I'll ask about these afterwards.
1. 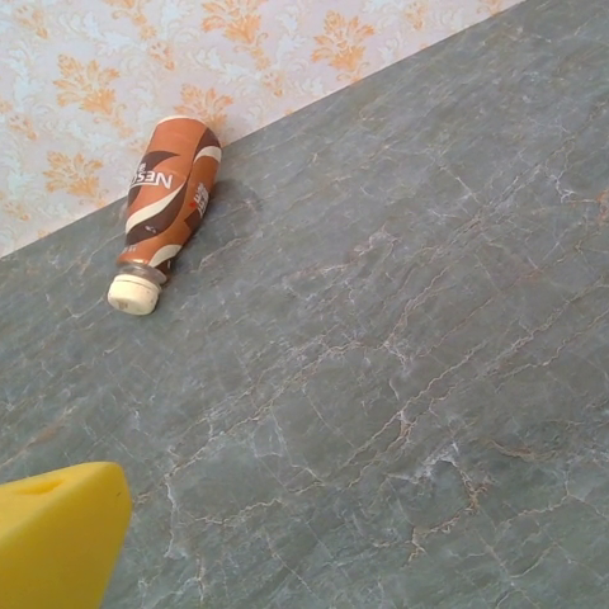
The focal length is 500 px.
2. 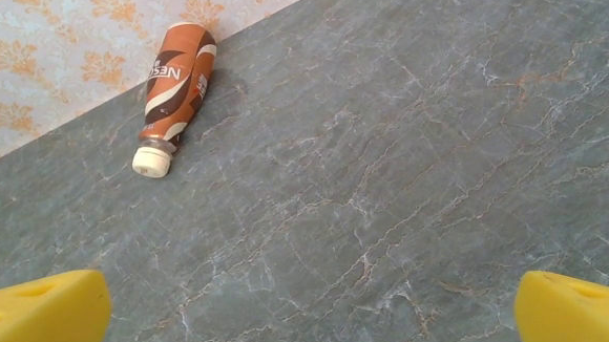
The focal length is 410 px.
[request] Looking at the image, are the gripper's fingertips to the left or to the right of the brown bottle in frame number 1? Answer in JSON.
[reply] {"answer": "right"}
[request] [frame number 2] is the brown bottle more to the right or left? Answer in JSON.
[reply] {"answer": "left"}
